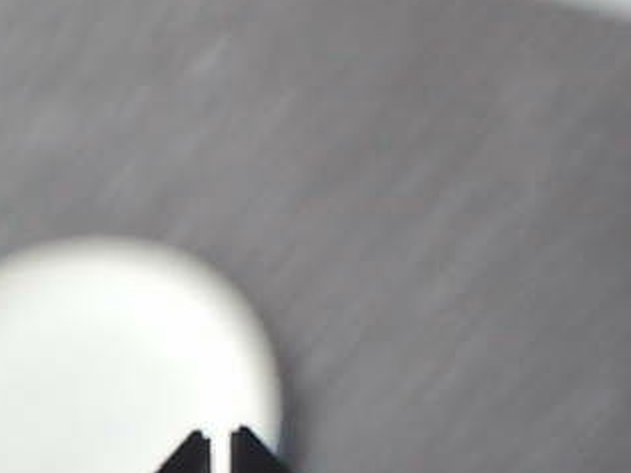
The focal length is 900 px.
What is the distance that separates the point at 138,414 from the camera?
0.454 metres

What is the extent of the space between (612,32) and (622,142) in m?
0.121

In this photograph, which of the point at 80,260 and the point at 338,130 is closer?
the point at 80,260

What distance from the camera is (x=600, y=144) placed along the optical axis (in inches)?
24.03

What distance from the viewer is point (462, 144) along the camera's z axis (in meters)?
0.612

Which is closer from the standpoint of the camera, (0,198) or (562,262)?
(562,262)

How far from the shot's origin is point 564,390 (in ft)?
1.562

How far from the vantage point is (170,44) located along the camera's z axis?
0.692 metres

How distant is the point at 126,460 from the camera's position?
0.437m

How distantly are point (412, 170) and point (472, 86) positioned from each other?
0.099m

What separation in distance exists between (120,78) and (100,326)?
0.796ft

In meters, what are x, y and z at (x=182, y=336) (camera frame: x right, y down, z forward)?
(-0.071, 0.054, 0.479)

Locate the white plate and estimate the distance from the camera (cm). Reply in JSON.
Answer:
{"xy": [40, 436], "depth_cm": 44.4}

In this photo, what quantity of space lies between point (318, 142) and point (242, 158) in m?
0.053

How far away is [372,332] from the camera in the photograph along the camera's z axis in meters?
0.502

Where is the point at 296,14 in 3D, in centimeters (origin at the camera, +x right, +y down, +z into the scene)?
(-1.5, -17.6, 71.8)

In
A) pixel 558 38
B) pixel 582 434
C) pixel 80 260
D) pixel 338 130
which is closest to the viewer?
pixel 582 434

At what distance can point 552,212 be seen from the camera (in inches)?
22.35
